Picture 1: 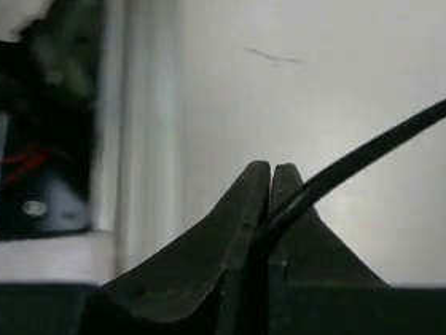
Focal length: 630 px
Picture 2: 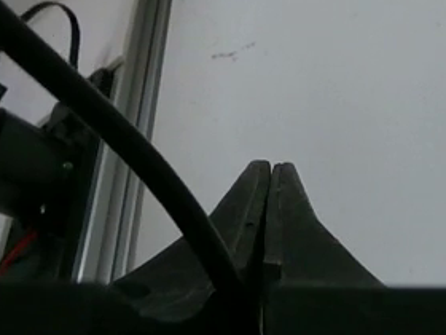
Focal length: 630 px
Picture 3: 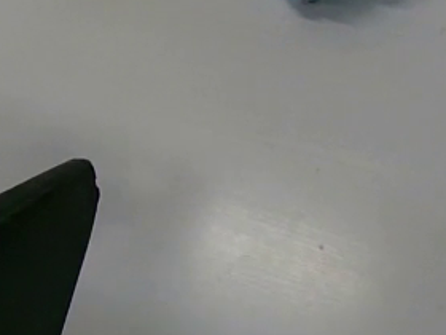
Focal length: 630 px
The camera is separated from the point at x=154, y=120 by 577 mm.
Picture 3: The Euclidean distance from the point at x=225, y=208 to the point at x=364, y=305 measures 137 mm.
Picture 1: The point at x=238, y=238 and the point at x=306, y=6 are 417 mm apart.
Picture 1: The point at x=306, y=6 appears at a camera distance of 485 mm.
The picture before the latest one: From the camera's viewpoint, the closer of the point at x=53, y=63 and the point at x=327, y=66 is the point at x=53, y=63.
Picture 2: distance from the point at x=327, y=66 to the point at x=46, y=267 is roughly 222 mm
